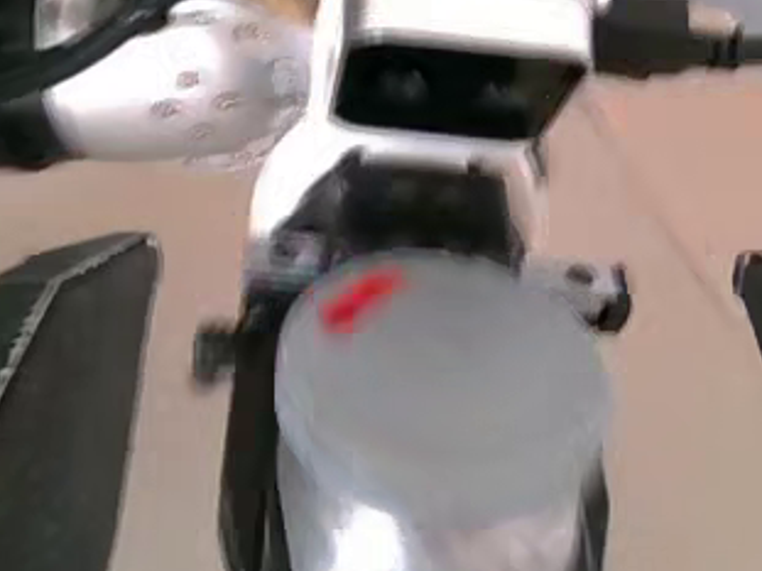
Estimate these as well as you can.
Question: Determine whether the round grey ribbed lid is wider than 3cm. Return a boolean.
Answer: true

